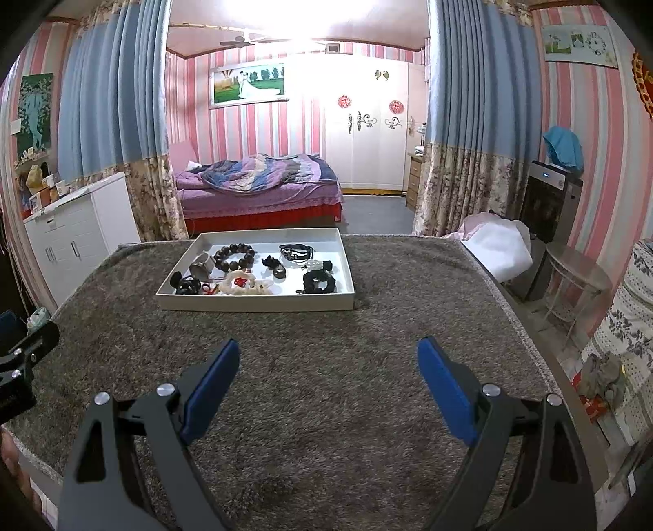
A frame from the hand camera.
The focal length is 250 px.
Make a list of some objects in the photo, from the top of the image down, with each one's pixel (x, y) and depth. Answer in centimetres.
1. white wardrobe: [374, 108]; 303.1 cm
2. purple bed: [199, 199]; 214.6 cm
3. white shallow tray: [327, 242]; 57.3 cm
4. black hair tie: [298, 253]; 50.0 cm
5. black hair tie: [279, 272]; 45.2 cm
6. black hair tie: [312, 279]; 43.4 cm
7. black hair tie: [187, 285]; 37.7 cm
8. beige scrunchie: [253, 287]; 39.4 cm

